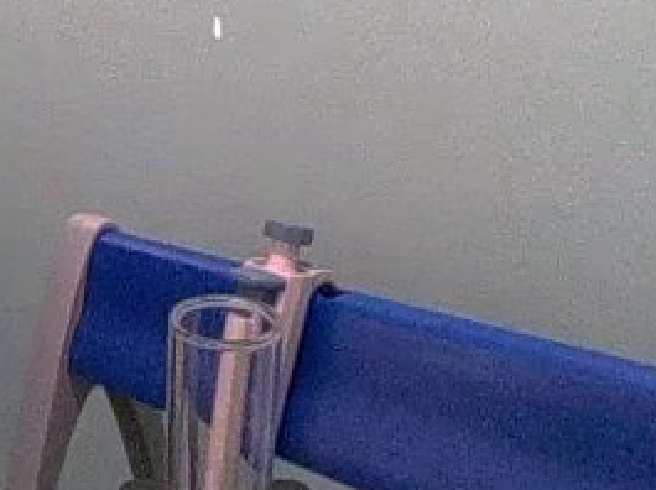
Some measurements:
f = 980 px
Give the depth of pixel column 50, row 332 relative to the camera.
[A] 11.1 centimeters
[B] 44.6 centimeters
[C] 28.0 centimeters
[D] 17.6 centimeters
[B]

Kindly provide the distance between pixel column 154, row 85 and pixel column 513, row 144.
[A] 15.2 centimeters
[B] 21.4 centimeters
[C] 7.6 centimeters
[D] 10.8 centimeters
[B]

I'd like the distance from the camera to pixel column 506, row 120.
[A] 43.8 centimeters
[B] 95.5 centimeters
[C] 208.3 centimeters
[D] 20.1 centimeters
[A]

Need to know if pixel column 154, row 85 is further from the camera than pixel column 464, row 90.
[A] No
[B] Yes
[B]

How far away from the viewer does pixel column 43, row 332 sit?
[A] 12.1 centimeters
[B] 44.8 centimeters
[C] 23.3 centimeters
[B]

